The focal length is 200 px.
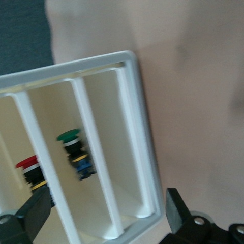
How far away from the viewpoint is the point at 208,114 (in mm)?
206

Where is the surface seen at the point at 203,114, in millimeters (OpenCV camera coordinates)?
(88, -8, 211)

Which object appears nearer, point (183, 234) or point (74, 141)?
point (183, 234)

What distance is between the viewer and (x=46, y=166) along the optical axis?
0.227m

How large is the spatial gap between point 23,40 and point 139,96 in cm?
78.5

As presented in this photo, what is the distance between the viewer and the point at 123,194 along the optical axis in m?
0.391

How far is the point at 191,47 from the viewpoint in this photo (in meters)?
0.199

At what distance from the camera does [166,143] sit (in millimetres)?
283

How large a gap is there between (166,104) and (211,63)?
3.27 inches

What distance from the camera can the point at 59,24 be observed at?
49.5cm

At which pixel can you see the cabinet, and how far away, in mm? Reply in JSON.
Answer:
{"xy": [129, 148], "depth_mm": 327}

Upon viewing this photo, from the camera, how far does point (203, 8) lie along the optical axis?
0.177 meters

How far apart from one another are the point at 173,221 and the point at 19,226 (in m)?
0.092

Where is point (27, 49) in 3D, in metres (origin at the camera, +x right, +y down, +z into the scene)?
(-0.416, -0.316, 0.858)

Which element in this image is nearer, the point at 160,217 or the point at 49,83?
the point at 49,83

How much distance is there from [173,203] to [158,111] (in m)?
0.161

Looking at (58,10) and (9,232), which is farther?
(58,10)

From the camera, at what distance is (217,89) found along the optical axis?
18.8 centimetres
